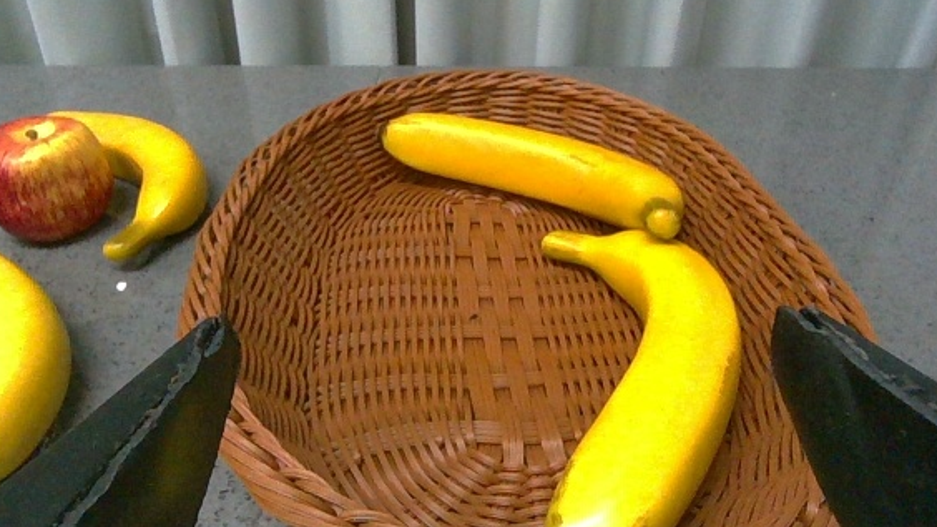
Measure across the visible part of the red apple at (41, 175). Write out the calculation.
True size: about 7.4 cm
Opposite edges: (26, 119), (60, 240)
Size in pixels = sqrt((60 - 26)^2 + (240 - 119)^2) = 126 px
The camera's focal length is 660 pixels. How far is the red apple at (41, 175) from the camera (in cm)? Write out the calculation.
Distance from the camera = focal length * true size / size in pixels = 660 * 7.4 / 126 = 38.8 cm
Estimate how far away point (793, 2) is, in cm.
63.3
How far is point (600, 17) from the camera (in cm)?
66.1
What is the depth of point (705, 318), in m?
0.268
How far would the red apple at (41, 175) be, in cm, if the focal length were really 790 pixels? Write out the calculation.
Distance from the camera = focal length * true size / size in pixels = 790 * 7.4 / 126 = 46.4 cm
